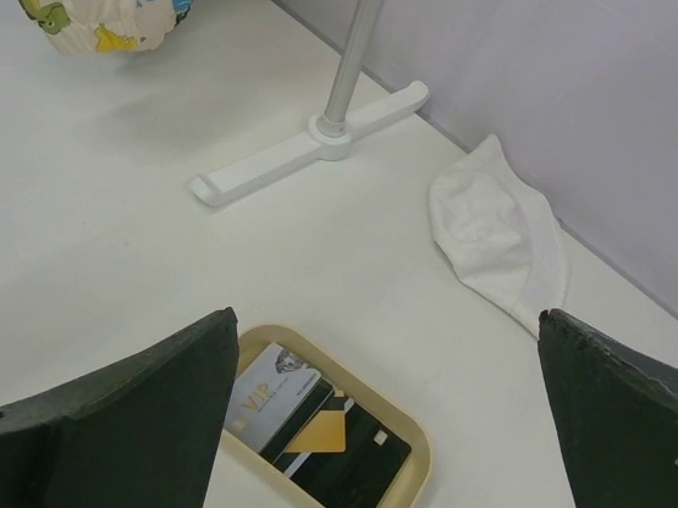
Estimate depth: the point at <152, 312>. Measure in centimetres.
47.6
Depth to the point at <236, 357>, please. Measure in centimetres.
14.9
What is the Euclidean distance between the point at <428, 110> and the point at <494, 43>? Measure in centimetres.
14.4
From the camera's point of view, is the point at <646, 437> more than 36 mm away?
yep
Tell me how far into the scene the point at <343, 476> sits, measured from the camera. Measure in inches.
16.3
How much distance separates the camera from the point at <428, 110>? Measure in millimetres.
759
